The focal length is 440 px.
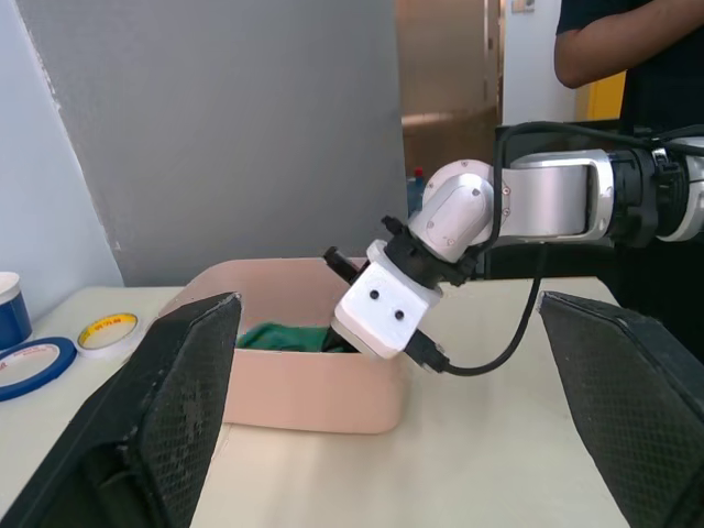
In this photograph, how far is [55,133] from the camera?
2.390 feet

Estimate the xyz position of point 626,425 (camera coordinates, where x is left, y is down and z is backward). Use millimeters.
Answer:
(-45, 27, -70)

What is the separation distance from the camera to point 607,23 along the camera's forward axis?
0.612 m

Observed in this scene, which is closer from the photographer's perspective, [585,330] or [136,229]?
[585,330]

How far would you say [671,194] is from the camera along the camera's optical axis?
0.866ft

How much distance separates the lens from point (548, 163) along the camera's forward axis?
0.879 feet

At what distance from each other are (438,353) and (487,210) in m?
0.095

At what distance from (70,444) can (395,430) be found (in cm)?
36.5

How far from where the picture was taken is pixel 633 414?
0.225ft

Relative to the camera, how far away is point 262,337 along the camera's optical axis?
432mm

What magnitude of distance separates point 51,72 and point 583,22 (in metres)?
0.846

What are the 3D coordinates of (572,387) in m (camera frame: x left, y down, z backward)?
(-0.045, 0.026, -0.088)

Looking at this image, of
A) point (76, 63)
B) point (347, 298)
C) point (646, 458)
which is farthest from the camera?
point (76, 63)

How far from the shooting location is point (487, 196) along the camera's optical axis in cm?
26.8

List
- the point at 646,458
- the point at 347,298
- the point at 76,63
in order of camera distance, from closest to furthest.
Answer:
the point at 646,458 → the point at 347,298 → the point at 76,63

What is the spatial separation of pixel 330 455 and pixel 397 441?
2.35 inches

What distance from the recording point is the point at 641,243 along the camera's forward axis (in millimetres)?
279

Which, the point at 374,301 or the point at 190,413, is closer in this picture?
the point at 190,413

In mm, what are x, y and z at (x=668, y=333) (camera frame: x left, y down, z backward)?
(-52, 12, -71)

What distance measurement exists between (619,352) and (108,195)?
0.890 m

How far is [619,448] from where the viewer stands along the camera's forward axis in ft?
0.236

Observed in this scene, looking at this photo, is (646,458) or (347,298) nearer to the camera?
(646,458)

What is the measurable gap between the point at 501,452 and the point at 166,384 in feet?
1.169
